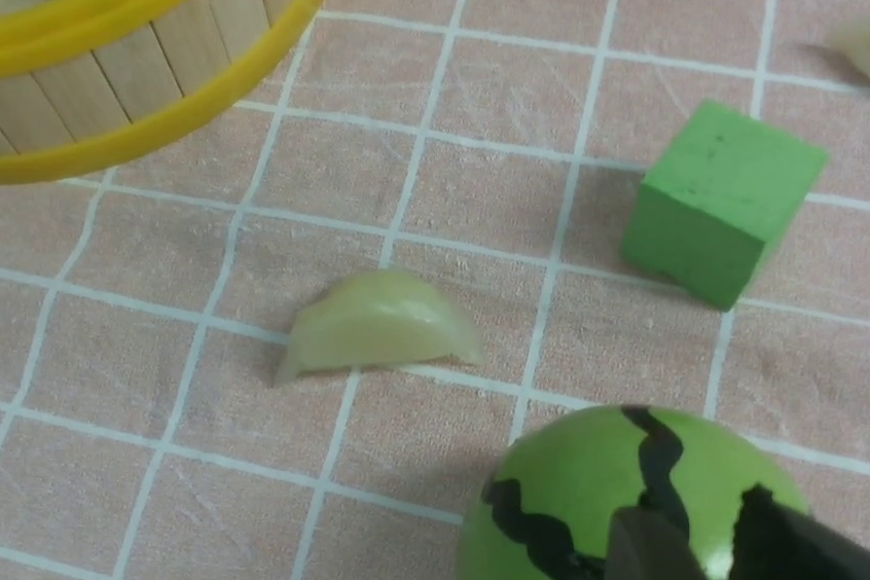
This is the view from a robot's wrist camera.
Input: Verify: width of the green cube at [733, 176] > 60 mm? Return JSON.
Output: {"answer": false}
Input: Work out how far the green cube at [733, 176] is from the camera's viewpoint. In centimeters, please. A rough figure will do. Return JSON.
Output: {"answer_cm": 24}
